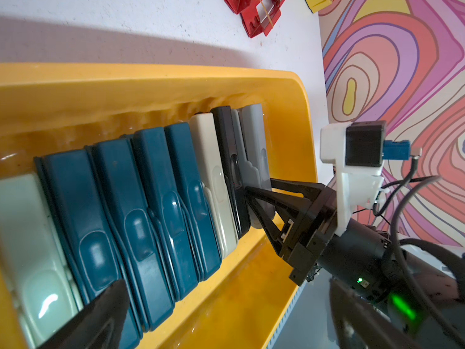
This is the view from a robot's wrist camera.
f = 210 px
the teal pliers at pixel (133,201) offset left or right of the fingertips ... 6.5 centimeters left
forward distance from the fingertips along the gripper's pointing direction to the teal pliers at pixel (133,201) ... 6.1 centimeters
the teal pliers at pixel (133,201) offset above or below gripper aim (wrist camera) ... 0.6 centimeters up
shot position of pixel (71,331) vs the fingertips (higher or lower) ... lower
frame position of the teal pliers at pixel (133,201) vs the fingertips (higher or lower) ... higher
